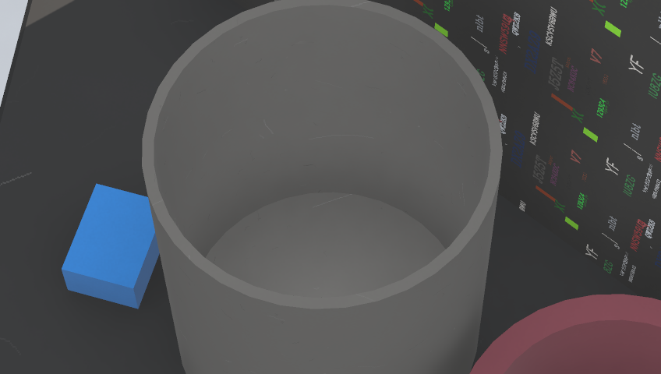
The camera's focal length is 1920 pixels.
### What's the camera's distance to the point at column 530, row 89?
0.534 meters

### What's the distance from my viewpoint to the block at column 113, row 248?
0.573 meters

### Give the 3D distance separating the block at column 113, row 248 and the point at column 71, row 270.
0.014 meters

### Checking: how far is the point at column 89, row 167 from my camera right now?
0.603 meters

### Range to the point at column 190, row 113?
0.513 meters

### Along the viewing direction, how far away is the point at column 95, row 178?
0.601 meters

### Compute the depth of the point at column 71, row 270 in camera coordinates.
0.570 meters

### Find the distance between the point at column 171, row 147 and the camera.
0.508 meters

